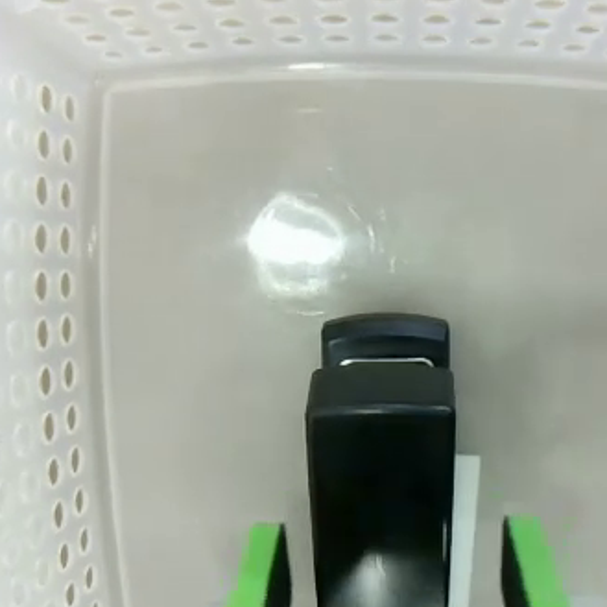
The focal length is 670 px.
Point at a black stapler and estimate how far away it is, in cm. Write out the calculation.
Location: (380, 558)
Endpoints: (312, 541), (451, 541)
Size in pixels = 451 - 312 = 139 px
True size ≈ 2.7 cm
Distance from the camera = focal length · true size / size in pixels = 670 · 2.7 / 139 = 13.0 cm
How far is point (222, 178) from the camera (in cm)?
17.1
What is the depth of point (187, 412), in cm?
18.1
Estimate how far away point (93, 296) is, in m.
0.176
